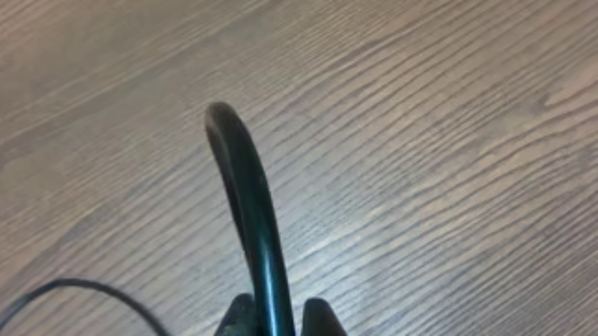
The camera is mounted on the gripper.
| estimated depth of pixel column 403, row 130 | 19 inches |
| pixel column 77, row 225 z distance from camera | 19 inches |
| lens-to-pixel column 376, row 173 distance | 19 inches |
| pixel column 483, row 258 camera distance | 17 inches |
